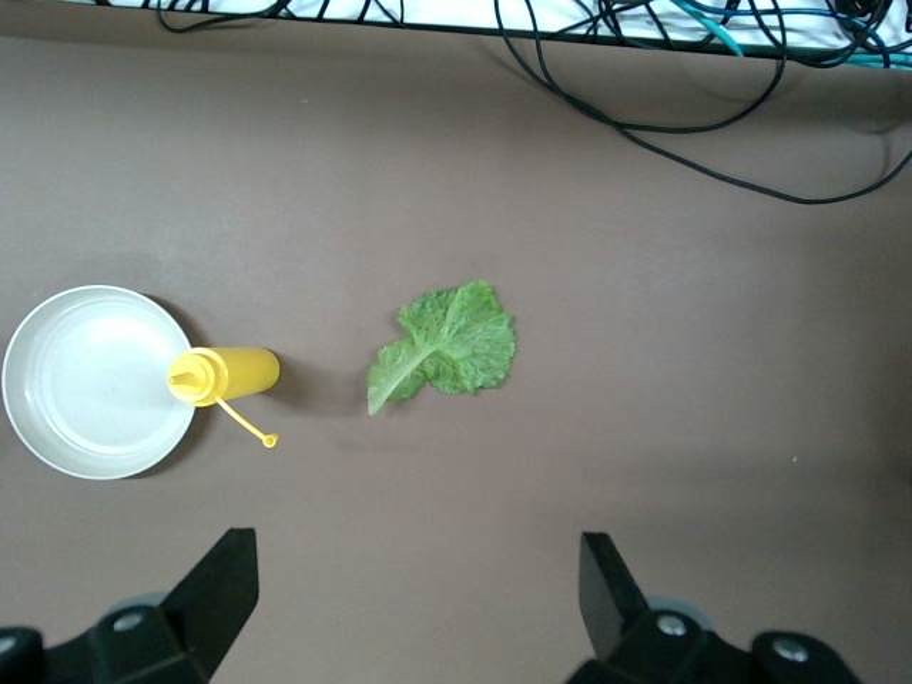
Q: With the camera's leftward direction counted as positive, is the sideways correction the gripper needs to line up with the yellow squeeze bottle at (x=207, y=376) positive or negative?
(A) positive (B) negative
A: A
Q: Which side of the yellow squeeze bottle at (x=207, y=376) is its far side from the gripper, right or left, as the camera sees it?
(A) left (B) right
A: A
